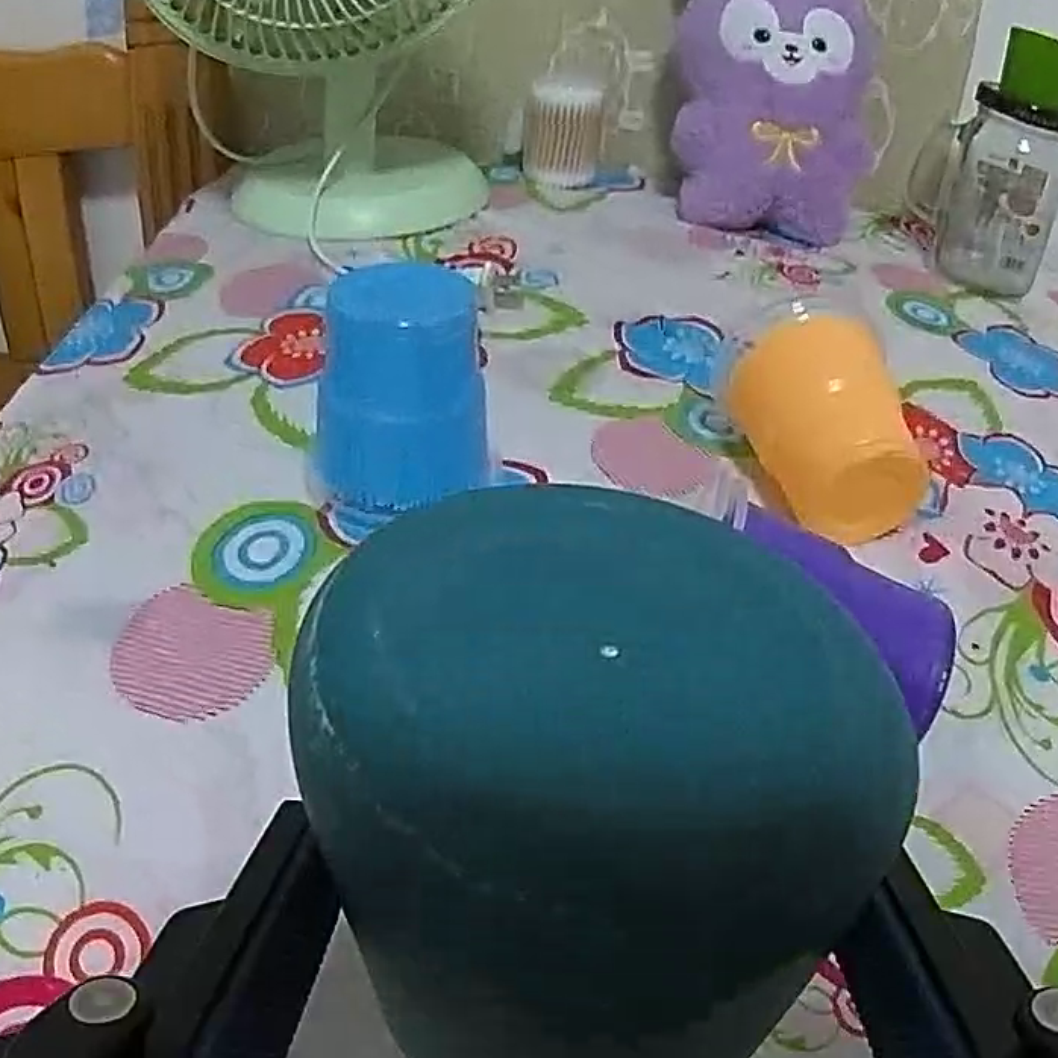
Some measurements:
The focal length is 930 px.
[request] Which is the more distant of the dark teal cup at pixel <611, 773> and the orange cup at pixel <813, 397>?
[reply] orange cup
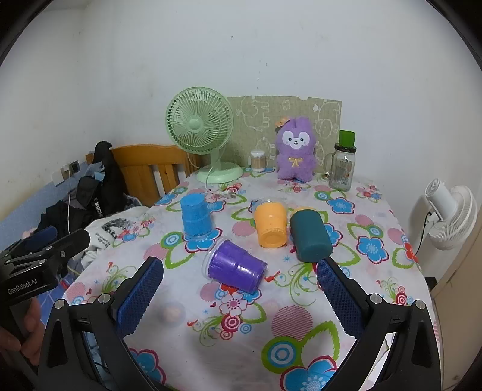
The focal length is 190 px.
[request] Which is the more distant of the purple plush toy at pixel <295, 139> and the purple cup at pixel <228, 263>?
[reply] purple plush toy
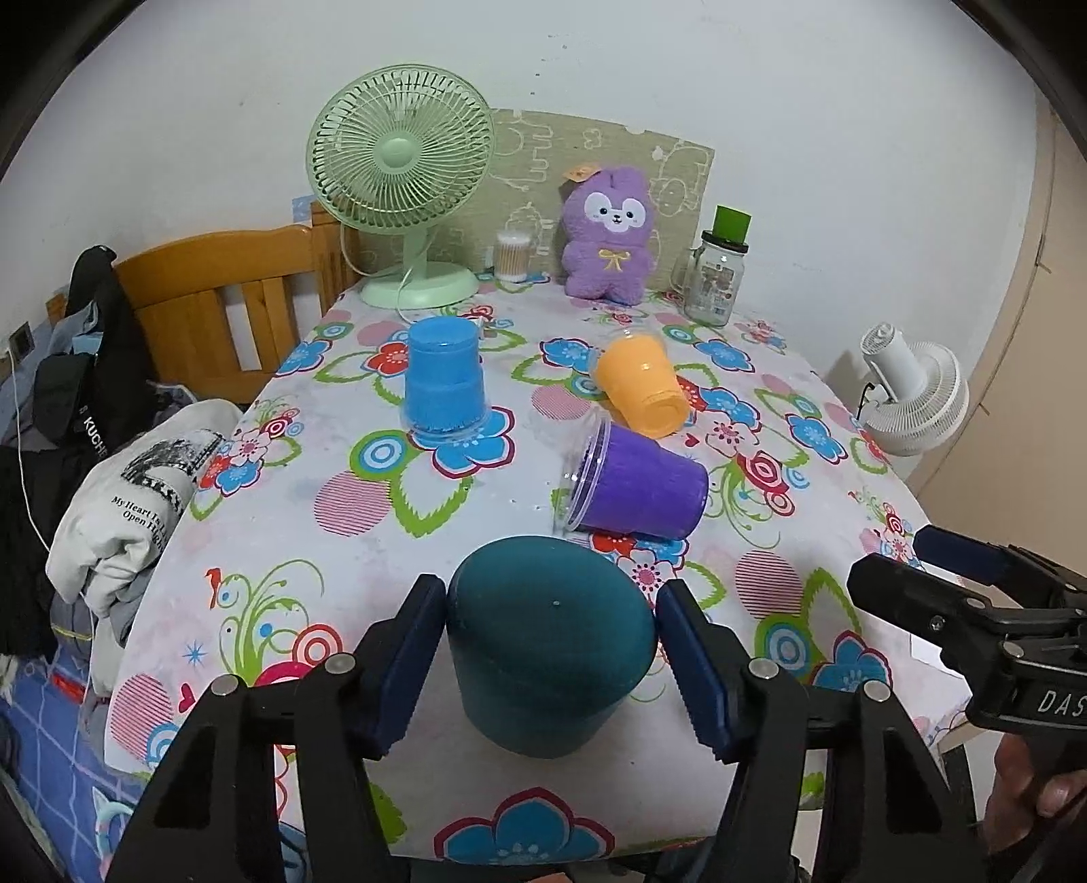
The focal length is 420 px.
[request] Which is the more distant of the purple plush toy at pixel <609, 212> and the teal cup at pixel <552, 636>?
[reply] purple plush toy
